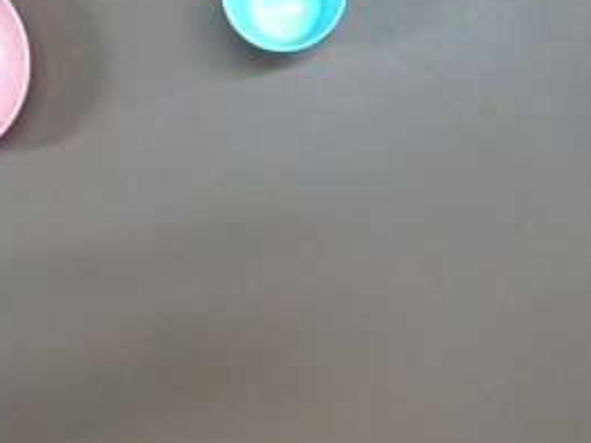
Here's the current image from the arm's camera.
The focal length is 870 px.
* **pixel 335,320 camera range:** 627 mm.
* **distance from camera to pixel 446,75:** 606 mm.
* **camera depth of pixel 407,210:** 617 mm.
* **camera range to pixel 578,201:** 617 mm.
* **pixel 446,75 to pixel 16,151 straight line:** 308 mm.
* **estimated depth of pixel 16,151:** 612 mm.
